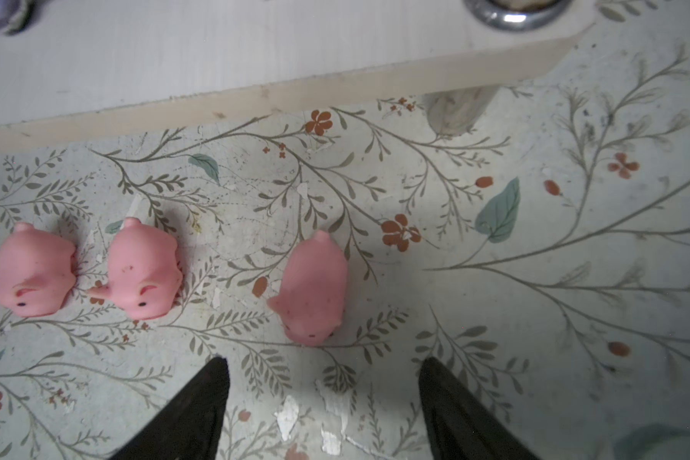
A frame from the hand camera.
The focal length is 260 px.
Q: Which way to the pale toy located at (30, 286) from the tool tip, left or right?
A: Left.
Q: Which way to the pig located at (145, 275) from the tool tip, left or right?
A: Left.
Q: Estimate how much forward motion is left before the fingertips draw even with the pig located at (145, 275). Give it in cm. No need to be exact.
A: 4 centimetres.
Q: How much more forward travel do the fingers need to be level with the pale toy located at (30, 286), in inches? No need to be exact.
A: 2 inches.
